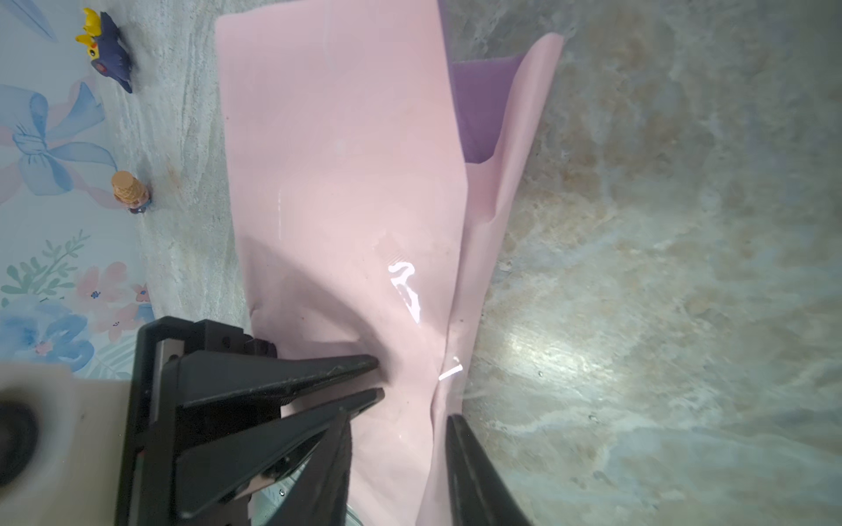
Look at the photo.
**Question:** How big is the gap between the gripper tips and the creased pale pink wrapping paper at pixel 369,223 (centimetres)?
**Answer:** 7.1

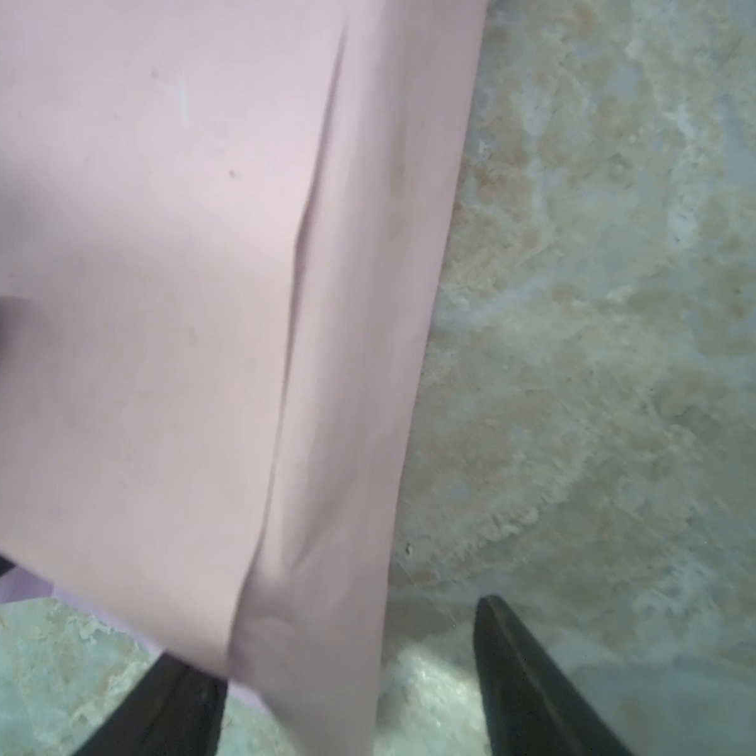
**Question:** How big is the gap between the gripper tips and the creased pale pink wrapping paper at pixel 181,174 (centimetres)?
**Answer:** 9.2

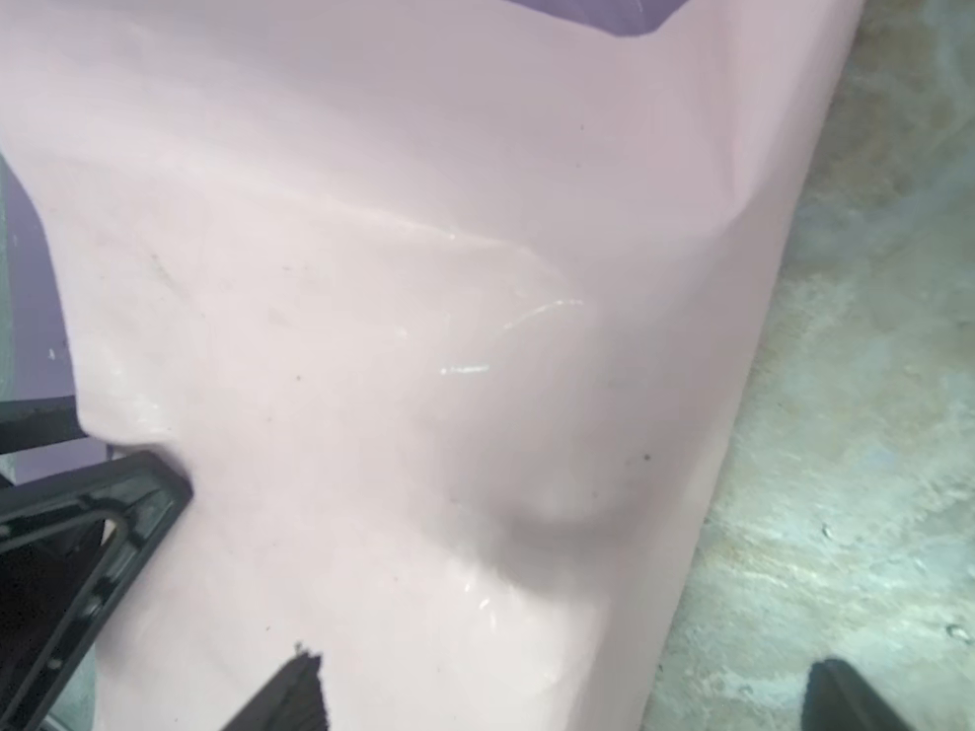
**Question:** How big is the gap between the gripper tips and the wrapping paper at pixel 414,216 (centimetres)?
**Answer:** 6.8

